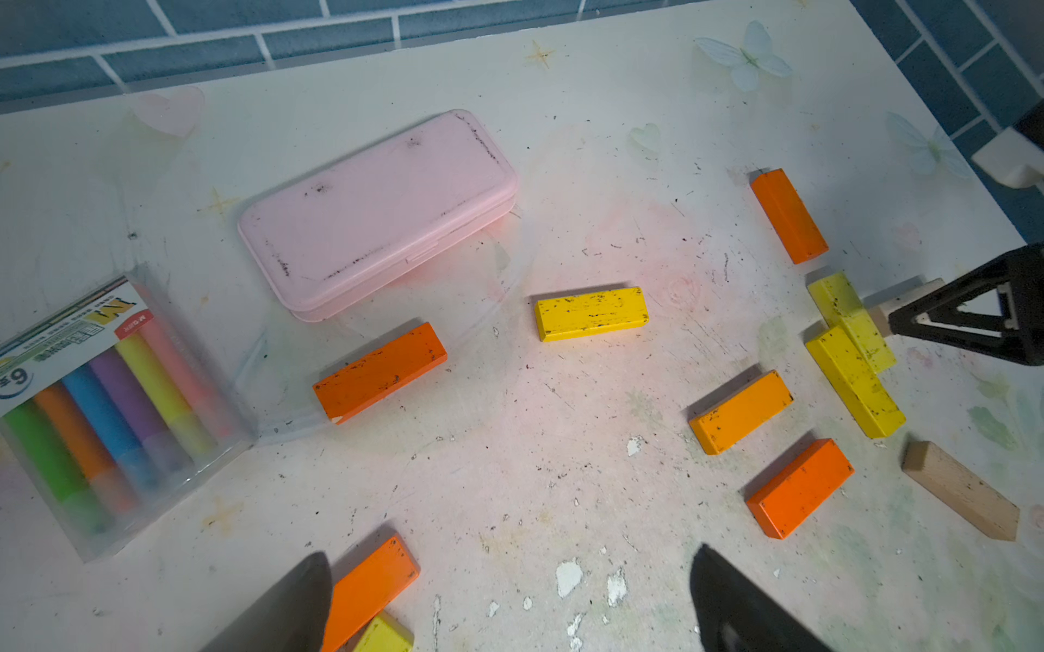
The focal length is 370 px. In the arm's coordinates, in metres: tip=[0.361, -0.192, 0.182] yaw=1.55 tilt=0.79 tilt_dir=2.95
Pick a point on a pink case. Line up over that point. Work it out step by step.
Pink case: at (346, 229)
Going straight down, the gripper lands at: (470, 503)
Error right in the picture ≈ -0.097 m
Error up in the picture ≈ 0.173 m
Picture right, in the arm's axes = (cos(yaw), sin(yaw)) = (cos(1.55), sin(1.55)) = (0.021, 1.000)
Picture up, in the arm's axes = (-sin(yaw), cos(yaw)) = (-1.000, 0.021)
Move = error right · picture right + error up · picture up = -0.097 · (0.021, 1.000) + 0.173 · (-1.000, 0.021) = (-0.175, -0.093) m
New position = tip + move = (0.361, -0.192) + (-0.175, -0.093) = (0.186, -0.285) m
Distance to move = √((-0.175)² + (-0.093)²) = 0.198 m
Lined up already (within 0.02 m)? 0.198 ≥ 0.02, so no
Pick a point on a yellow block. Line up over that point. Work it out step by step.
Yellow block: at (850, 374)
Going straight down, the gripper lands at: (470, 503)
Error right in the picture ≈ 0.314 m
Error up in the picture ≈ 0.093 m
Picture right, in the arm's axes = (cos(yaw), sin(yaw)) = (cos(1.55), sin(1.55)) = (0.021, 1.000)
Picture up, in the arm's axes = (-sin(yaw), cos(yaw)) = (-1.000, 0.021)
Move = error right · picture right + error up · picture up = 0.314 · (0.021, 1.000) + 0.093 · (-1.000, 0.021) = (-0.086, 0.316) m
New position = tip + move = (0.361, -0.192) + (-0.086, 0.316) = (0.275, 0.124) m
Distance to move = √((-0.086)² + 0.316²) = 0.327 m
Lined up already (within 0.02 m)? 0.327 ≥ 0.02, so no
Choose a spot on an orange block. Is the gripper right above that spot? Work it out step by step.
Orange block: at (415, 354)
Going straight down, the gripper lands at: (470, 503)
Error right in the picture ≈ -0.043 m
Error up in the picture ≈ 0.094 m
Picture right, in the arm's axes = (cos(yaw), sin(yaw)) = (cos(1.55), sin(1.55)) = (0.021, 1.000)
Picture up, in the arm's axes = (-sin(yaw), cos(yaw)) = (-1.000, 0.021)
Move = error right · picture right + error up · picture up = -0.043 · (0.021, 1.000) + 0.094 · (-1.000, 0.021) = (-0.095, -0.041) m
New position = tip + move = (0.361, -0.192) + (-0.095, -0.041) = (0.266, -0.233) m
Distance to move = √((-0.095)² + (-0.041)²) = 0.103 m
Lined up (within 0.02 m)? 0.103 ≥ 0.02, so no
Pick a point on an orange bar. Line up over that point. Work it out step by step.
Orange bar: at (799, 234)
Going straight down, the gripper lands at: (470, 503)
Error right in the picture ≈ 0.297 m
Error up in the picture ≈ 0.216 m
Picture right, in the arm's axes = (cos(yaw), sin(yaw)) = (cos(1.55), sin(1.55)) = (0.021, 1.000)
Picture up, in the arm's axes = (-sin(yaw), cos(yaw)) = (-1.000, 0.021)
Move = error right · picture right + error up · picture up = 0.297 · (0.021, 1.000) + 0.216 · (-1.000, 0.021) = (-0.210, 0.302) m
New position = tip + move = (0.361, -0.192) + (-0.210, 0.302) = (0.151, 0.110) m
Distance to move = √((-0.210)² + 0.302²) = 0.368 m
Lined up already (within 0.02 m)? 0.368 ≥ 0.02, so no
